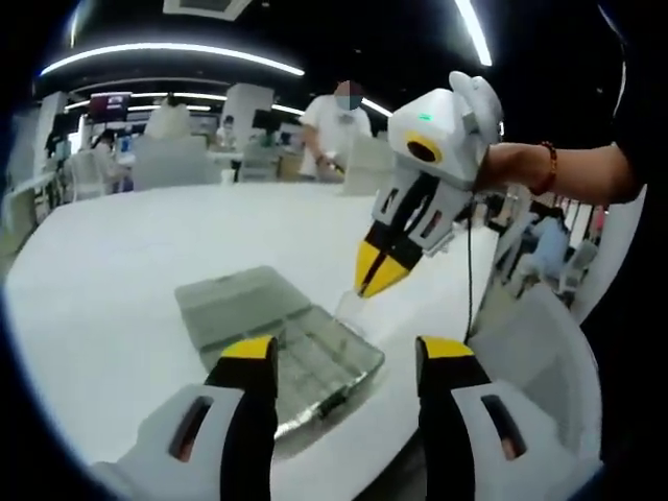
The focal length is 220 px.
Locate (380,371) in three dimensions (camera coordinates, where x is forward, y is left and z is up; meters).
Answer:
(0.249, -0.047, -0.163)

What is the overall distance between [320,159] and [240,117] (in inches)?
150.52

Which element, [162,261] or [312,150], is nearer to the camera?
[162,261]

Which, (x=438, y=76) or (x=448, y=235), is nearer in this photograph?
(x=448, y=235)

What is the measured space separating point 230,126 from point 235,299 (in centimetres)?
406.4

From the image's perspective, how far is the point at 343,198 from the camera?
1.180 m

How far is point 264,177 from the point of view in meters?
2.996

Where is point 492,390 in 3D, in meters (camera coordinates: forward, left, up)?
(0.051, -0.052, -0.051)

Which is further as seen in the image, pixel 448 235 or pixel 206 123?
pixel 206 123

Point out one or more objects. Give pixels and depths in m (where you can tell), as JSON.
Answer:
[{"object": "thin clear divider", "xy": [350, 307]}, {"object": "clear plastic box", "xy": [287, 333]}, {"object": "white table", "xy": [124, 272]}, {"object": "standing person", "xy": [339, 126], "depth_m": 1.481}]

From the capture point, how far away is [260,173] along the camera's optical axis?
292.7cm

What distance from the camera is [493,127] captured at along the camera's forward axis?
104 millimetres

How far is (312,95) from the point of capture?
165.76 inches

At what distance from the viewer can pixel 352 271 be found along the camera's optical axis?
1.553ft

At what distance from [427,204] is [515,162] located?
0.369 feet

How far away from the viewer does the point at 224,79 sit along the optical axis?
3.363 meters

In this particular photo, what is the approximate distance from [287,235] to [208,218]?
25.5 cm

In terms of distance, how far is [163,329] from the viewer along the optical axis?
0.684ft
